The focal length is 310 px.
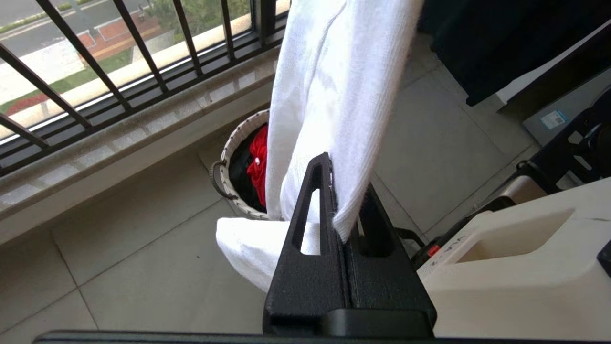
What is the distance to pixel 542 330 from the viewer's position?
21.0 cm

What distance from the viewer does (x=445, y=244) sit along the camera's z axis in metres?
0.444

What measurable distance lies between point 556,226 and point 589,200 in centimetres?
4.5

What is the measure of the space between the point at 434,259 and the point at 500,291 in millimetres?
190

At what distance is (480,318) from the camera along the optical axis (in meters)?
0.255

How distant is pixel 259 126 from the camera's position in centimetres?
115.1

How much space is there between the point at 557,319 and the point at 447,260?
0.181m

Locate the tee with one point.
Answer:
(334, 95)

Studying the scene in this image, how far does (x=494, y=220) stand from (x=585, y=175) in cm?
23.9

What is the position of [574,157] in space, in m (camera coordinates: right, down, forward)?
(0.430, -0.029, 0.493)

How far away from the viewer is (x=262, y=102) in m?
1.397

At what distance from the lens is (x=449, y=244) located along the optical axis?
42.5 centimetres

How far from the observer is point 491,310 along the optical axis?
24.2 centimetres

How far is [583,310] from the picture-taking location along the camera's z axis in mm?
183

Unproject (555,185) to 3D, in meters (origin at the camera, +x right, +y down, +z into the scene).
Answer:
(0.384, 0.014, 0.474)
